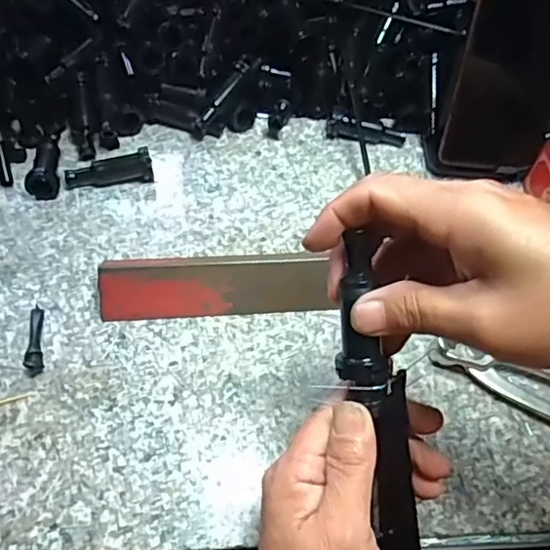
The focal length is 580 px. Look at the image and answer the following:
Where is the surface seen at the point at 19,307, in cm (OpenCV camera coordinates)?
(-17.1, 2.2, 38.1)

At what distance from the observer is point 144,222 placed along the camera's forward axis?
437 millimetres

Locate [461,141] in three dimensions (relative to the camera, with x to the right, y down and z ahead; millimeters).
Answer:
(206, -147, 654)

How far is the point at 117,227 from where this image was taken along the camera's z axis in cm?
43.0

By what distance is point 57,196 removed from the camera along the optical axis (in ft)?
1.437

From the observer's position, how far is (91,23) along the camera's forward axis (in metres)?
0.499

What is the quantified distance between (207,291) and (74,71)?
0.744ft

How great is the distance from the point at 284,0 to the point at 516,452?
40.8 cm

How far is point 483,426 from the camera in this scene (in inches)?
14.41

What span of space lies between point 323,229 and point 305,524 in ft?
0.401

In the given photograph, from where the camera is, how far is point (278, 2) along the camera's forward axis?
51.5 centimetres

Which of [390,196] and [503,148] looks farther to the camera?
[503,148]

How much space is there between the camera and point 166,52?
0.482m

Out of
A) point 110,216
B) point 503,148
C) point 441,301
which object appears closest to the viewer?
point 441,301

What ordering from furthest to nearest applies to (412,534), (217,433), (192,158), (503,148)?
(503,148)
(192,158)
(217,433)
(412,534)

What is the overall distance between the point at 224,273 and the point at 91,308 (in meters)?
0.094

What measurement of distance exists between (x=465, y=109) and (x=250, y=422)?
0.456 meters

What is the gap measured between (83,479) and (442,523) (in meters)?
0.205

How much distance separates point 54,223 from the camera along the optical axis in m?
0.425

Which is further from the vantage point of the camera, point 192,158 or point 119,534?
point 192,158

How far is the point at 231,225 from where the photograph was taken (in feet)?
1.452

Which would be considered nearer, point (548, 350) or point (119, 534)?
point (548, 350)

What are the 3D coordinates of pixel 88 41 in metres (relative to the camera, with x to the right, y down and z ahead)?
(-0.155, -0.193, 0.480)
